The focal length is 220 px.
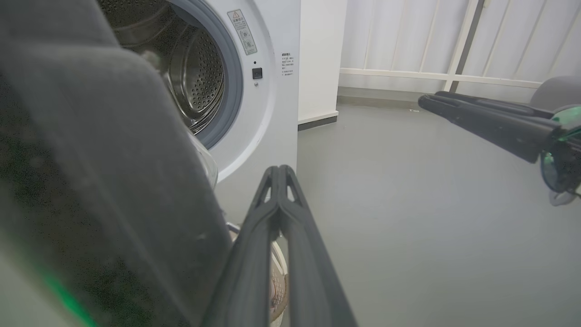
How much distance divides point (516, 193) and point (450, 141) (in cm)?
42.5

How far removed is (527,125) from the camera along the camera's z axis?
0.13m

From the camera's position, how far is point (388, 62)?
1570 millimetres

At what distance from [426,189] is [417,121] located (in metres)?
0.73

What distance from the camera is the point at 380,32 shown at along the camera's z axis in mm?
1489

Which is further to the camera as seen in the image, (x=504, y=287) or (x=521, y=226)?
(x=521, y=226)

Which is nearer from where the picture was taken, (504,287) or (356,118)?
(504,287)

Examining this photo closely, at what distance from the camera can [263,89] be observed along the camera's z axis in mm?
506

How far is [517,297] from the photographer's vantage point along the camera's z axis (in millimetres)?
520

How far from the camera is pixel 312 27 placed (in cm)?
109.2

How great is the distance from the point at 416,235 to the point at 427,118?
108.3 cm

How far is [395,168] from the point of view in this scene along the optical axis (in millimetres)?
1000

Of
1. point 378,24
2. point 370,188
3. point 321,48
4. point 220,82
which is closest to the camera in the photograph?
point 220,82

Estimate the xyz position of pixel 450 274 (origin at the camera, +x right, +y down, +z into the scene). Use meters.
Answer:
(0.442, 0.319, 0.581)

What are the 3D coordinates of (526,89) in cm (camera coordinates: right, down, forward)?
(153.8, -44.1, 133.6)

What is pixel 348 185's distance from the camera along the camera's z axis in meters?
0.90

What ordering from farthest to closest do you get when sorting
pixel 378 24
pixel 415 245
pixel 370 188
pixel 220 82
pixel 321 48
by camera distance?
pixel 378 24
pixel 321 48
pixel 370 188
pixel 415 245
pixel 220 82

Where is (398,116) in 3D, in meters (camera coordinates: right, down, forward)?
(0.752, -0.281, 1.504)

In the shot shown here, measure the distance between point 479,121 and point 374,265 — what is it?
57.1cm

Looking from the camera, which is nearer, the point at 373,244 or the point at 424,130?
the point at 373,244

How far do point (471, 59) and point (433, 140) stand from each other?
2.150 feet

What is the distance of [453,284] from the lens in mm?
559

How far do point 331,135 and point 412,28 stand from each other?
91.1cm
